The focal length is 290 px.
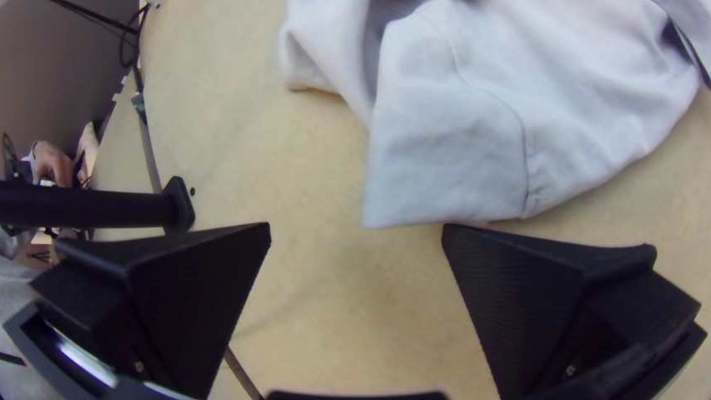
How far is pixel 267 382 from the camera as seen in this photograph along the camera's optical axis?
7.05 inches

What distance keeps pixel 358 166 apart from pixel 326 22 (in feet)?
0.24

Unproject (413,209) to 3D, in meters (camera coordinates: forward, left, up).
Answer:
(0.094, -0.019, -0.003)

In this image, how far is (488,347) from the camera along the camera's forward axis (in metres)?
0.08

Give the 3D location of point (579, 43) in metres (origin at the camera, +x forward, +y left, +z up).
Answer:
(0.092, -0.111, 0.071)

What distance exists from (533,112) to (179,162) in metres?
0.25

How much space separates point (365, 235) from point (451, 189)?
0.06 meters

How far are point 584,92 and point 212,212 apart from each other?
24.2 cm

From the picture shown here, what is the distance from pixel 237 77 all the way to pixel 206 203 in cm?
9.7

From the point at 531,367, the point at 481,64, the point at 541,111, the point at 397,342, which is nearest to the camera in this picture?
the point at 531,367

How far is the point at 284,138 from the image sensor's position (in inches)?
6.48

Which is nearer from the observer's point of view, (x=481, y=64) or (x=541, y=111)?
(x=541, y=111)

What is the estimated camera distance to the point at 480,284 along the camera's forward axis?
0.08m

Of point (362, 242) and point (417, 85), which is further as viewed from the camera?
point (362, 242)

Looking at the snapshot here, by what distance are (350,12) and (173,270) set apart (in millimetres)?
117

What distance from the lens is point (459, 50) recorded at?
0.330 ft

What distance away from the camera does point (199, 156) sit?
200mm

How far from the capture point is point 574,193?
88mm

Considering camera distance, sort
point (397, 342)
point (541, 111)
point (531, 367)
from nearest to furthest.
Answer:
point (531, 367) < point (541, 111) < point (397, 342)

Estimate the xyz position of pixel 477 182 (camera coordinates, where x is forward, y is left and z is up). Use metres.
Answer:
(0.089, -0.041, 0.005)

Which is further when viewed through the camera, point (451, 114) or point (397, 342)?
point (397, 342)

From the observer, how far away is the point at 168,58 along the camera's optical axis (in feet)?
0.76

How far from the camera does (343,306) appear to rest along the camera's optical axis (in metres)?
0.15
